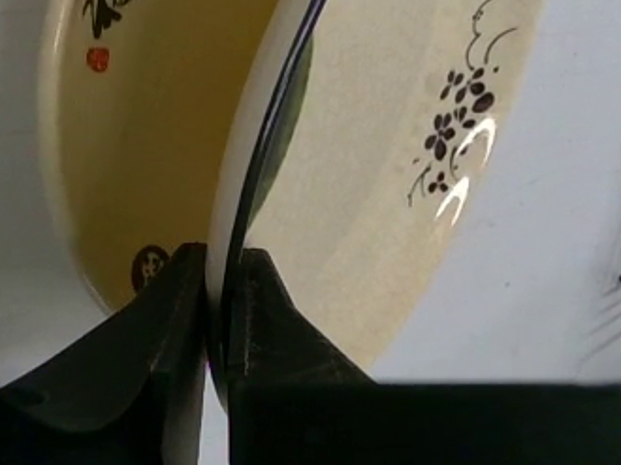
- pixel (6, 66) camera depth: 14.7 cm
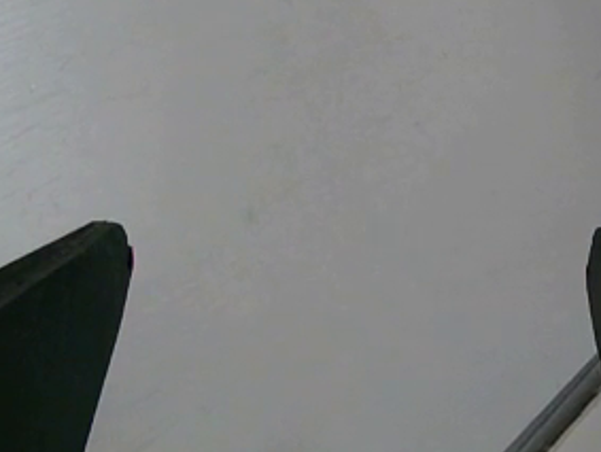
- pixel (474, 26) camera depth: 52.6 cm
